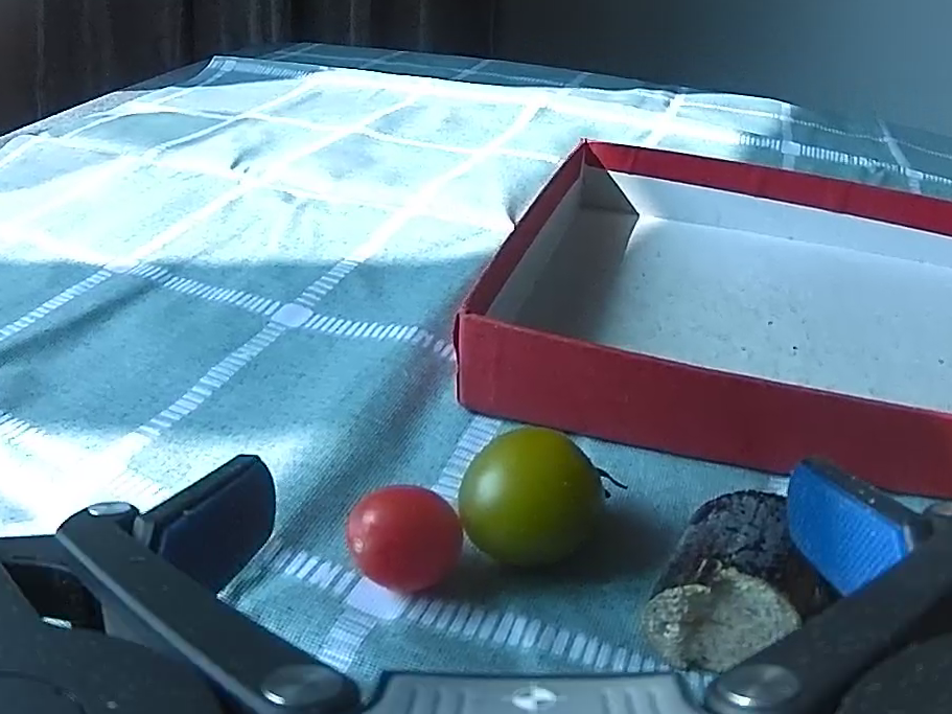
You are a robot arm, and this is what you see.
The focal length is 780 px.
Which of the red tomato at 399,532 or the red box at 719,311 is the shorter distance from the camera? red tomato
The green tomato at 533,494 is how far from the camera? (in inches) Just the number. 6.9
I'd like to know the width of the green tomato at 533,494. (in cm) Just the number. 3.4
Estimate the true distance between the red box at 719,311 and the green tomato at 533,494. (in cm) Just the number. 15.4
